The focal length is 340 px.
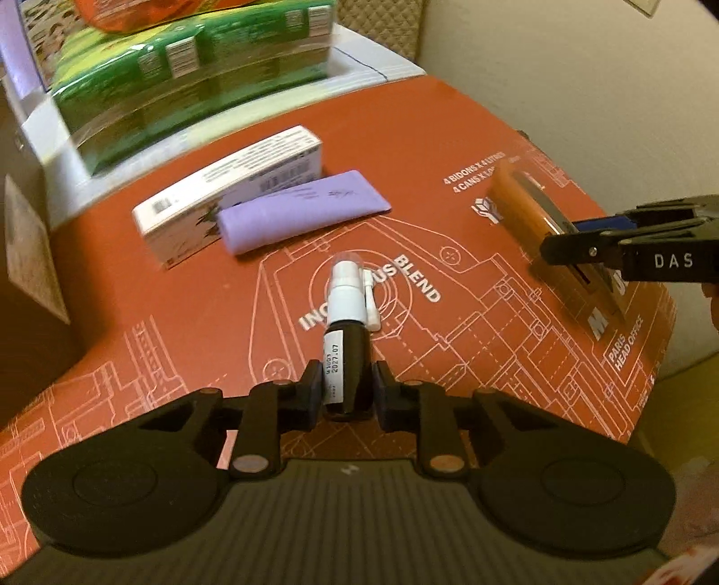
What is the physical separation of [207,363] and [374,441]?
9.8 centimetres

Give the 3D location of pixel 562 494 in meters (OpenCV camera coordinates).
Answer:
(0.039, 0.039, 0.044)

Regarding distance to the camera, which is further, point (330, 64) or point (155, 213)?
point (330, 64)

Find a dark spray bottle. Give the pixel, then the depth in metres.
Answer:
(346, 355), 0.149 metres

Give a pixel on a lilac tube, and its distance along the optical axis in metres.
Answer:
(301,211), 0.198 metres

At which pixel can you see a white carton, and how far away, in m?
(229, 189), 0.183 m

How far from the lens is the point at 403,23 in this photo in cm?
66.1

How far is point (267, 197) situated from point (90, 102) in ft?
0.571

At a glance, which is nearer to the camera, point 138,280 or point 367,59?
point 138,280

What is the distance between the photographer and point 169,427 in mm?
76

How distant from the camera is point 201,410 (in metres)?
0.080

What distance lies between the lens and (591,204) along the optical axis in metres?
0.267

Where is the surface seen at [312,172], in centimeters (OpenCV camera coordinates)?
(-2.6, -7.8, 22.1)

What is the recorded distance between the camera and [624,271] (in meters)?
0.124

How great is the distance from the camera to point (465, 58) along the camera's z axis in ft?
2.356

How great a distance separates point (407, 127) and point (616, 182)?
667 mm

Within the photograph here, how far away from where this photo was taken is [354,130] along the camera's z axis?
27.4 centimetres

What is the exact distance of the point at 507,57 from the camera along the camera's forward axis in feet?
2.054

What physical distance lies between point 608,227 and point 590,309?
67mm

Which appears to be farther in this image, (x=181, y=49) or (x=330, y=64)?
(x=330, y=64)
